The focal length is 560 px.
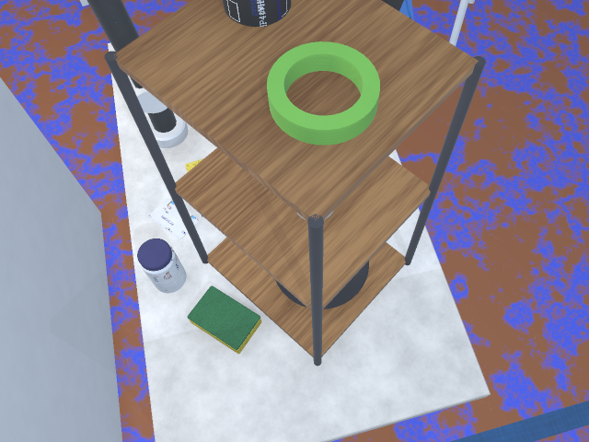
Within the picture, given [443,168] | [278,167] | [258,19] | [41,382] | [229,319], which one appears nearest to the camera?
[278,167]

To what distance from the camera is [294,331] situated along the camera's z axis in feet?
3.23

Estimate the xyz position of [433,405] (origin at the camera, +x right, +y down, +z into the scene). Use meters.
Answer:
(0.234, 0.312, 0.928)

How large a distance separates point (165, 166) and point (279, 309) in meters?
0.36

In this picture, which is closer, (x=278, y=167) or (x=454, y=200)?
(x=278, y=167)

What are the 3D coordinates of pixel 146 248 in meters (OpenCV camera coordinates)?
(-0.246, 0.046, 0.951)

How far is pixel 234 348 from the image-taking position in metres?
0.96

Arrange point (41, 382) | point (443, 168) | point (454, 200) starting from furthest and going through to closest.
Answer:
1. point (454, 200)
2. point (41, 382)
3. point (443, 168)

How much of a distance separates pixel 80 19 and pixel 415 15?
1412 mm

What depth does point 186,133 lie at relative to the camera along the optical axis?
3.908 ft

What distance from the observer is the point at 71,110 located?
85.78 inches

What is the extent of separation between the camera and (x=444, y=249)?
1.85 meters

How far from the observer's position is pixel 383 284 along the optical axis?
3.333 ft

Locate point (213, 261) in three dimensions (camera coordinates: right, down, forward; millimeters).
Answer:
(-151, 76, 1051)

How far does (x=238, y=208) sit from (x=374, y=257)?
343 millimetres

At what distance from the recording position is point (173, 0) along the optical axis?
243.6 centimetres

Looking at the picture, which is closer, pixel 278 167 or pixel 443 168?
pixel 278 167

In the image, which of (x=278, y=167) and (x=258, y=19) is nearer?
(x=278, y=167)

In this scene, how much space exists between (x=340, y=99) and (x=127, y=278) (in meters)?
1.46

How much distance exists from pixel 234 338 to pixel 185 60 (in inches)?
20.76

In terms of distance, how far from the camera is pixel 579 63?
86.70 inches

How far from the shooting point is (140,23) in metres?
2.38

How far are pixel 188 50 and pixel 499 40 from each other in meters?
2.02
